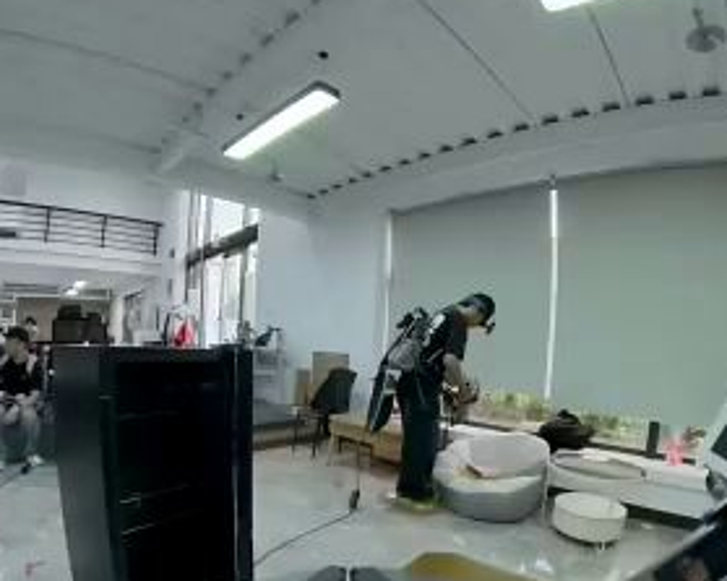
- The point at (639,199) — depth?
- 279.4 cm.
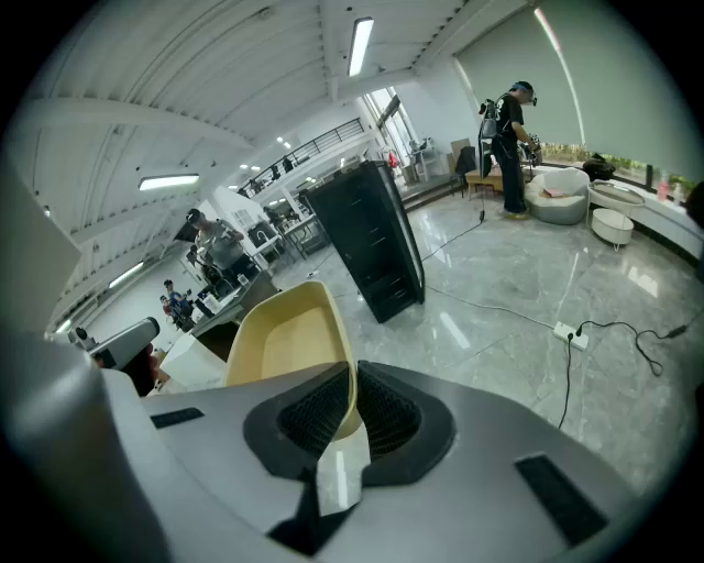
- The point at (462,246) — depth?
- 156.2 cm.
